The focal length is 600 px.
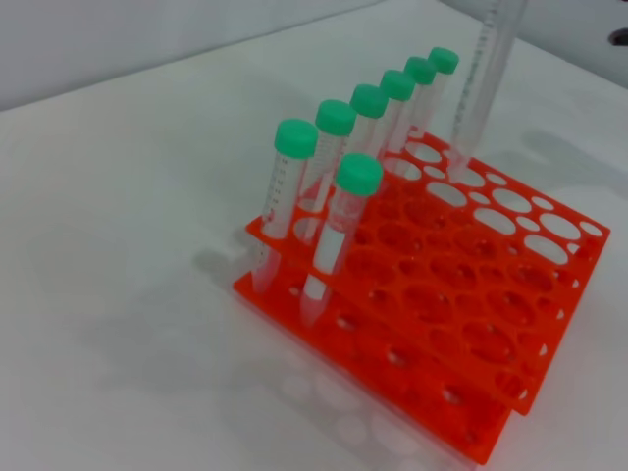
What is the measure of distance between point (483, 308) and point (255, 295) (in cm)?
12.8

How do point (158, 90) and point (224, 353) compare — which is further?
point (158, 90)

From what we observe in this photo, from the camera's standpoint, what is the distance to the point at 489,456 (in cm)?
31.8

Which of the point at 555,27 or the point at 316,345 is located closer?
the point at 316,345

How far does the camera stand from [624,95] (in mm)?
811

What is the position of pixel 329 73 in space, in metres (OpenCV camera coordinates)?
(0.023, -0.173, 0.628)

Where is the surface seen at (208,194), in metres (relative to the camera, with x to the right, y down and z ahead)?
(-0.070, -0.031, 0.425)

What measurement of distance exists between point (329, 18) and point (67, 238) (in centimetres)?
50.5

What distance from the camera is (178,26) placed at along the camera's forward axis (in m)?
0.548

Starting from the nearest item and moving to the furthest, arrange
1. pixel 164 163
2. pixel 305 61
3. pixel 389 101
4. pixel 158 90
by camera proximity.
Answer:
pixel 389 101 < pixel 164 163 < pixel 158 90 < pixel 305 61

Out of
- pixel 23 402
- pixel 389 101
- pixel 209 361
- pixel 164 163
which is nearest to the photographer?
pixel 23 402

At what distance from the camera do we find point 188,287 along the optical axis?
355mm

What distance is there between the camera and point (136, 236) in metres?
0.376

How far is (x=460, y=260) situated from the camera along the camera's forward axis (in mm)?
355

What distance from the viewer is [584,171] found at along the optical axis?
1.979 ft

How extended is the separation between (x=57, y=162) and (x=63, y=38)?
114mm

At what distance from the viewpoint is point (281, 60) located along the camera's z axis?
0.623 meters

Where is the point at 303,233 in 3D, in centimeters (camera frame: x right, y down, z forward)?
(-0.2, -0.3, 35.2)

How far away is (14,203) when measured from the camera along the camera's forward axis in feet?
1.217

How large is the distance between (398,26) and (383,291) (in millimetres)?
575

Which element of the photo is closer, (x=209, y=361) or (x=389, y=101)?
(x=209, y=361)

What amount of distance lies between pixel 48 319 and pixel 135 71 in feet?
0.971
